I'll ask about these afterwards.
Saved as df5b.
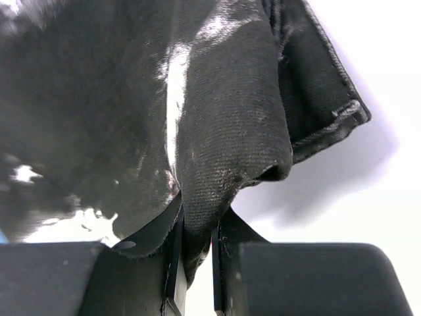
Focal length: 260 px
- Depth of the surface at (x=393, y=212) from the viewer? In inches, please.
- Its depth is about 5.5 inches.
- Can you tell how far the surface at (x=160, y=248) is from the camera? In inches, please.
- 2.7 inches from the camera.
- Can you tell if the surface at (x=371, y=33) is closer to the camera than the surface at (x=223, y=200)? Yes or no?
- no
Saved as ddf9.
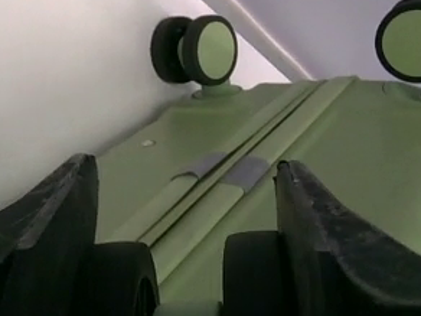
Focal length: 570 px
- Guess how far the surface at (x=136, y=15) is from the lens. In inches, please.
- That's 17.1 inches.
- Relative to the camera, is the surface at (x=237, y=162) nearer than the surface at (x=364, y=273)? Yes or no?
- no
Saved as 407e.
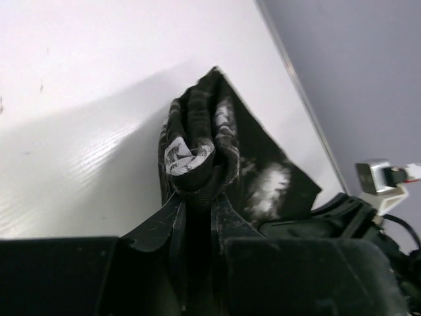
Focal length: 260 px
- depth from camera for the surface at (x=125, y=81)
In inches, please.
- 12.9 inches from the camera.
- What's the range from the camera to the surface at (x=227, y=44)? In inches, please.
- Maybe 17.0 inches.
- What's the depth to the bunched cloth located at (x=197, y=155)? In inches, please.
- Estimated at 5.0 inches.
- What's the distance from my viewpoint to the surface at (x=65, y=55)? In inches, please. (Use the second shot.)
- Close to 14.4 inches.
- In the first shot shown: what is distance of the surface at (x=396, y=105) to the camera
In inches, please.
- It's 5.5 inches away.
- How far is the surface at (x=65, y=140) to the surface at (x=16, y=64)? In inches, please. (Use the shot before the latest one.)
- It comes to 2.5 inches.
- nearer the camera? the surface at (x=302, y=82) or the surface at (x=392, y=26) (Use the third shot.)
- the surface at (x=392, y=26)
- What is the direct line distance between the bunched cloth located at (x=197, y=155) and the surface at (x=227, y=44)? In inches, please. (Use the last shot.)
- Around 14.3 inches.
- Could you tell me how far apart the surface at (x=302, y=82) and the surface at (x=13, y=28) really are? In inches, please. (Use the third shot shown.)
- Around 19.8 inches.
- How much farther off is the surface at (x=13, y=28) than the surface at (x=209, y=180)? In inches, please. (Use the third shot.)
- Depth difference is 5.8 inches.
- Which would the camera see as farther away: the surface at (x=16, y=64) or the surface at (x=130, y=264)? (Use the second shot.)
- The surface at (x=16, y=64).
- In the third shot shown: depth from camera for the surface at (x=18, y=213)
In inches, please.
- I'd say 10.1 inches.
